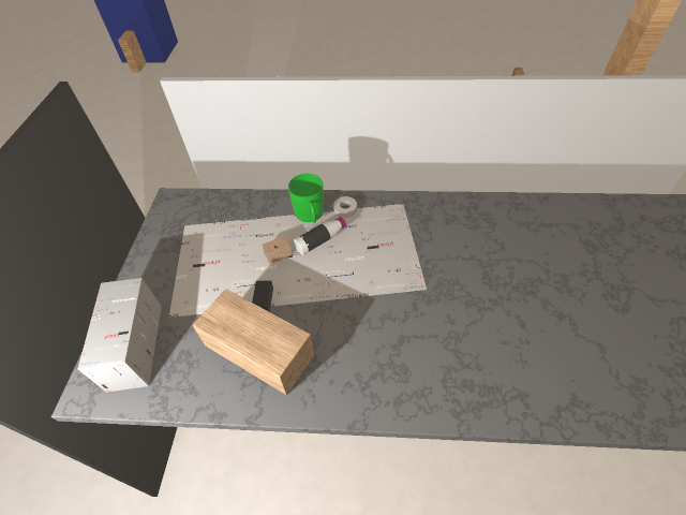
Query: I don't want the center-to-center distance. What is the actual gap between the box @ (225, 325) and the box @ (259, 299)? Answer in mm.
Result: 15 millimeters
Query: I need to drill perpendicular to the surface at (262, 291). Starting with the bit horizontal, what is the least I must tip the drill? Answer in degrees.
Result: 90°
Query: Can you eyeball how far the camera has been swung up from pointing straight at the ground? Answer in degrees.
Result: 39°
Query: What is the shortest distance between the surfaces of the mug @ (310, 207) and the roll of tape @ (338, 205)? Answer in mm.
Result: 28 millimeters
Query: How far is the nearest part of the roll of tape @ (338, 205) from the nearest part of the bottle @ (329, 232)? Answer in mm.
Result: 27 millimeters
